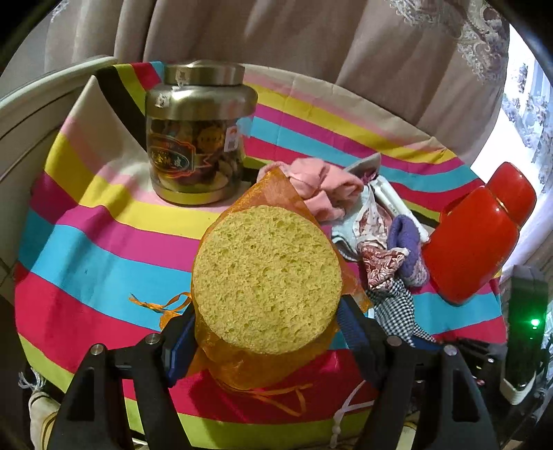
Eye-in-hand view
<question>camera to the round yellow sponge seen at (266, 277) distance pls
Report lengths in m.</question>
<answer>Roughly 0.095 m.</answer>
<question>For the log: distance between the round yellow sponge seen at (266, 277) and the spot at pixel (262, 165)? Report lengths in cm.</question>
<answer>That's roughly 30.5 cm.</answer>
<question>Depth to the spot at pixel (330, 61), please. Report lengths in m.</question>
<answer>Around 0.375 m.</answer>
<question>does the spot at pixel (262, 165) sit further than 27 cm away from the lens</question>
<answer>Yes</answer>
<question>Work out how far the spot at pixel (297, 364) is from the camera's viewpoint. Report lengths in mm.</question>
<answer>It's roughly 96 mm from the lens.</answer>
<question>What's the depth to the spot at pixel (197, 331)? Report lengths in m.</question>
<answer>Approximately 0.086 m.</answer>
